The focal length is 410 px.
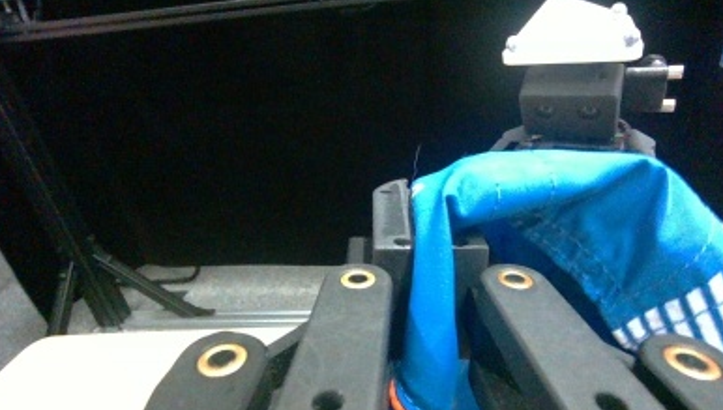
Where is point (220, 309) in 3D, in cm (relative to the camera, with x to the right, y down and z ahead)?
(-52.0, 38.7, 151.6)

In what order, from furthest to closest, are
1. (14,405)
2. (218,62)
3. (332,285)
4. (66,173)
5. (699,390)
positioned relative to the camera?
(66,173) > (218,62) > (14,405) > (332,285) > (699,390)

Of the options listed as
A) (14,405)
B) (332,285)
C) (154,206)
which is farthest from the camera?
(154,206)

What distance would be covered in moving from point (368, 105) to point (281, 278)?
2.613 feet

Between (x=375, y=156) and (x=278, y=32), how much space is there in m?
0.47

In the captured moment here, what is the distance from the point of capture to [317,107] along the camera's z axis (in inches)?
50.03

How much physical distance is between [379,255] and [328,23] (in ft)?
3.90

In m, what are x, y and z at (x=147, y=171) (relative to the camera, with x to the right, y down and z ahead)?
(-0.747, -0.118, 1.438)

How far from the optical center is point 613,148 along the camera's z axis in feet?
0.62

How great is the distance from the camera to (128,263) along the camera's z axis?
1.59 meters

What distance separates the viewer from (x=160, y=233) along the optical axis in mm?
1579

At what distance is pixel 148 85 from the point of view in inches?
50.31

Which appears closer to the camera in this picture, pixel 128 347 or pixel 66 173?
pixel 128 347

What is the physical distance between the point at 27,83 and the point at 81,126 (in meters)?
0.18

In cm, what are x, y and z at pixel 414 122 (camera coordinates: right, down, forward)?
(16.7, -25.6, 125.9)

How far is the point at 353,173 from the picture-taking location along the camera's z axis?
137.2cm

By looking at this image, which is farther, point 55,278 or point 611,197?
point 55,278

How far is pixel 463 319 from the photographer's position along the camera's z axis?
8.4 centimetres

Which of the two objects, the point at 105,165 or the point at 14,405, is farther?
the point at 105,165

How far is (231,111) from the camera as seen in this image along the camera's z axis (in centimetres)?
130.3

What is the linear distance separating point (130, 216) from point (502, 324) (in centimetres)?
172.5

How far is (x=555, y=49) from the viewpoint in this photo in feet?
0.57
